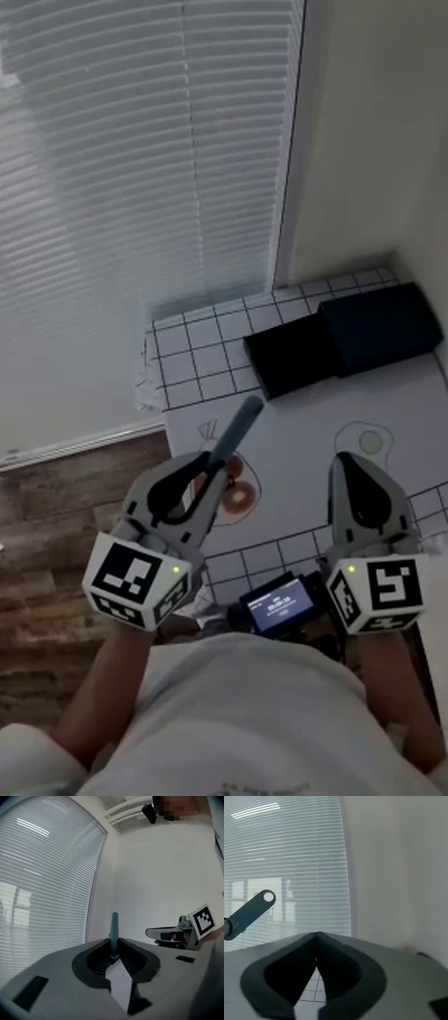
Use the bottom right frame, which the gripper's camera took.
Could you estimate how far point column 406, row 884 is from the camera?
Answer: about 549 mm
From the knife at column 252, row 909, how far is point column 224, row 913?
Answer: about 691 mm
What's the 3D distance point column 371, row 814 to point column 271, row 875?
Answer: about 628 mm
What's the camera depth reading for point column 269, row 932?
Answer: about 595 mm
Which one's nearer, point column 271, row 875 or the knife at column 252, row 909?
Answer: the knife at column 252, row 909
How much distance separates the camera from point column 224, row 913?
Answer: about 569 mm
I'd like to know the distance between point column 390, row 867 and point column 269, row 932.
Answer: about 698 mm
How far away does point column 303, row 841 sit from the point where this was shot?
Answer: about 539 mm
